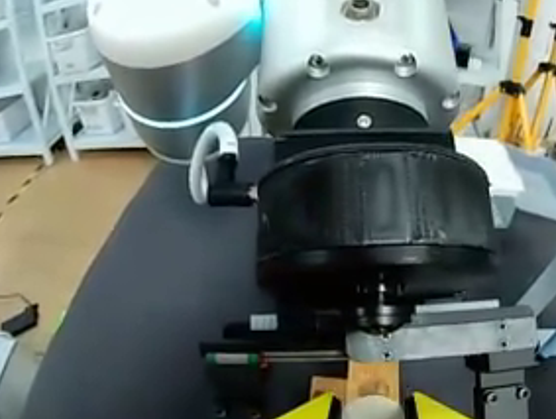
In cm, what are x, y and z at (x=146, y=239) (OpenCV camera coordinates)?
(-17.6, 3.5, 53.1)

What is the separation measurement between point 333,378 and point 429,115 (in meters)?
0.25

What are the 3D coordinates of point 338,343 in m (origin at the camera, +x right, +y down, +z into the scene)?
(0.023, 0.052, 0.155)

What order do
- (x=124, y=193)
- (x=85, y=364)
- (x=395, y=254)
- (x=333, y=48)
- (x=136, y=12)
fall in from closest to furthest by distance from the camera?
(x=395, y=254) < (x=333, y=48) < (x=136, y=12) < (x=85, y=364) < (x=124, y=193)

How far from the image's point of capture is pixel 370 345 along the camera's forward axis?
13.5 cm

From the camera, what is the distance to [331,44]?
0.508 feet

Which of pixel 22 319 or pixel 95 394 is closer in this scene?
pixel 95 394

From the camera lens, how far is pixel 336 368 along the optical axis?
357mm

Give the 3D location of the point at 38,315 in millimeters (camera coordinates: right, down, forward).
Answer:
(-989, 382, 1430)

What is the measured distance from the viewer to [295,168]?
0.10m

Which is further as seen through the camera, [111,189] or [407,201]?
[111,189]

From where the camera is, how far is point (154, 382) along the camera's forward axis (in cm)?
36.3

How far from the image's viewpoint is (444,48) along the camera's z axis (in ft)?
0.54

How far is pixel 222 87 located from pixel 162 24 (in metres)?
0.07

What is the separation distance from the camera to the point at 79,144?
232.2cm

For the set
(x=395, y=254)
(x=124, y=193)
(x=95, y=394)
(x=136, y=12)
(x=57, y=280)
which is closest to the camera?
(x=395, y=254)

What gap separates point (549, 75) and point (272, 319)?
197.6 centimetres

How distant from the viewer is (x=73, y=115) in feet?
7.76

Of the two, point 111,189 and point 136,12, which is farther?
point 111,189

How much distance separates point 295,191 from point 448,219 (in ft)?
0.12

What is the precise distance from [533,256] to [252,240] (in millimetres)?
350

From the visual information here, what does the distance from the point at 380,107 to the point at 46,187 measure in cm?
247.8

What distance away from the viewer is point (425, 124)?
0.553 ft
